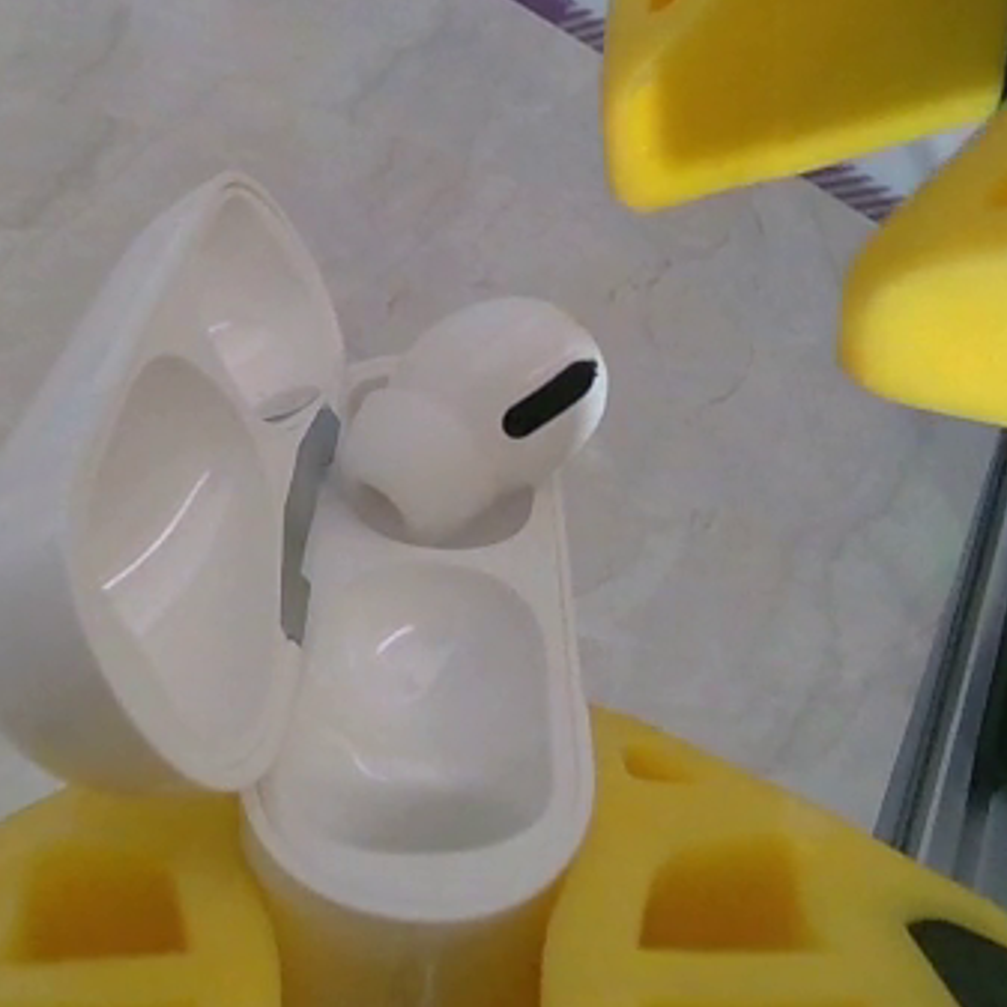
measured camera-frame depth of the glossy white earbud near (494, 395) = 8.9 cm
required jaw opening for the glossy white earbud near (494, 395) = 2.0 cm
